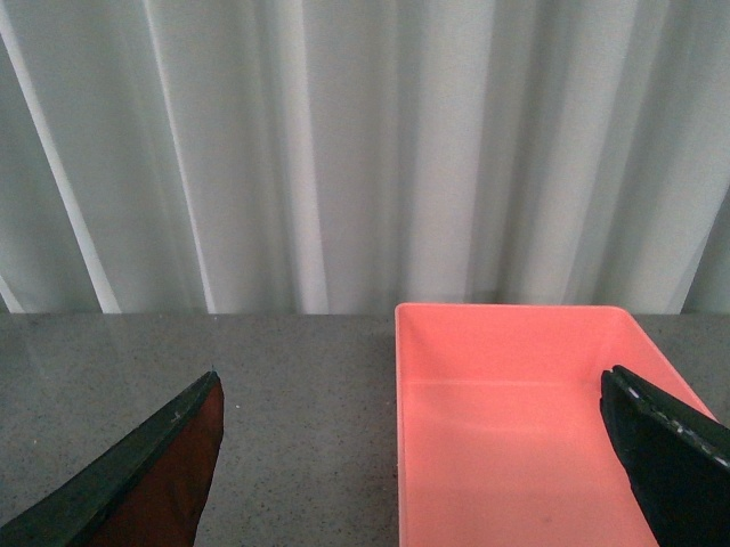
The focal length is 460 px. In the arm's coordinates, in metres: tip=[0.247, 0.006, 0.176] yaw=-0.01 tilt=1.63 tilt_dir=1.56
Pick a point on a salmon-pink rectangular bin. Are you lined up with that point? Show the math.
Salmon-pink rectangular bin: pixel (513, 343)
Spot straight below the gripper: below the image
Offset right in the image ≈ 0.154 m
Offset up in the image ≈ 0.348 m
Image right, in the arm's axes = (cos(yaw), sin(yaw)) = (cos(-0.01), sin(-0.01)) = (1.000, -0.010)
Image up, in the arm's axes = (-sin(yaw), cos(yaw)) = (0.010, 1.000)
Move = offset right * image right + offset up * image up = 0.154 * (1.000, -0.010) + 0.348 * (0.010, 1.000) = (0.157, 0.346) m
New position = tip + move = (0.247, 0.006) + (0.157, 0.346) = (0.404, 0.352) m
Distance to move = sqrt(0.157^2 + 0.346^2) = 0.380 m
Lined up (within 0.02 m)? 0.380 >= 0.02, so no
